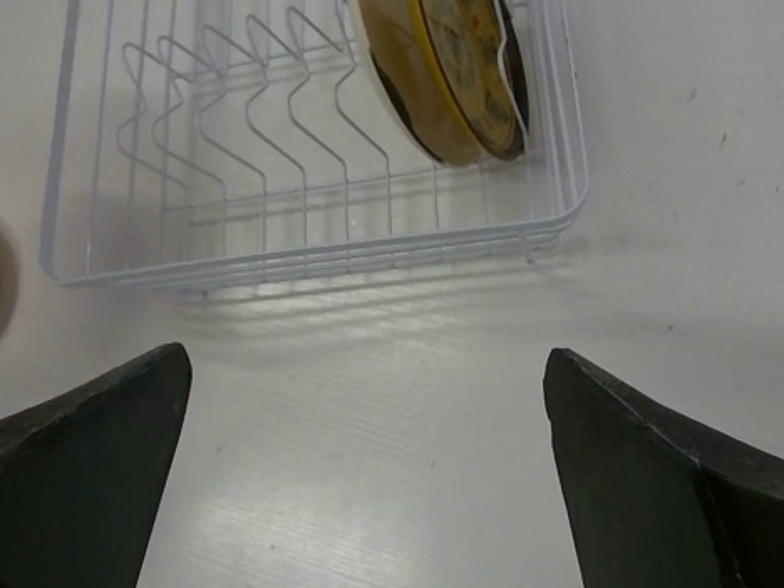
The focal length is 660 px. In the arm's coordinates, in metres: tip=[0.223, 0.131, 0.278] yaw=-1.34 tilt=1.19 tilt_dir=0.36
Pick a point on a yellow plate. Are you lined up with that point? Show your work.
Yellow plate: pixel (401, 77)
Spot straight below the gripper: (511, 438)
Offset right in the image ~ -0.032 m
Offset up in the image ~ 0.170 m
Image right, in the arm's axes = (cos(yaw), sin(yaw)) = (cos(-1.34), sin(-1.34)) = (0.229, -0.973)
Image up, in the arm's axes = (-sin(yaw), cos(yaw)) = (0.973, 0.229)
Move = offset right * image right + offset up * image up = -0.032 * (0.229, -0.973) + 0.170 * (0.973, 0.229) = (0.158, 0.070) m
Goal = tip + move = (0.223, 0.131) + (0.158, 0.070) = (0.381, 0.201) m
Distance to move = sqrt(0.158**2 + 0.070**2) = 0.173 m
Lined up (within 0.02 m)? 0.173 >= 0.02, so no
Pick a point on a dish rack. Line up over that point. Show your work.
Dish rack: pixel (230, 153)
Spot straight below the gripper: (511, 438)
Offset right in the image ~ -0.192 m
Offset up in the image ~ 0.204 m
Image right, in the arm's axes = (cos(yaw), sin(yaw)) = (cos(-1.34), sin(-1.34)) = (0.229, -0.973)
Image up, in the arm's axes = (-sin(yaw), cos(yaw)) = (0.973, 0.229)
Move = offset right * image right + offset up * image up = -0.192 * (0.229, -0.973) + 0.204 * (0.973, 0.229) = (0.155, 0.234) m
Goal = tip + move = (0.223, 0.131) + (0.155, 0.234) = (0.378, 0.365) m
Distance to move = sqrt(0.155**2 + 0.234**2) = 0.281 m
Lined up before moving (within 0.02 m)? 0.281 >= 0.02, so no
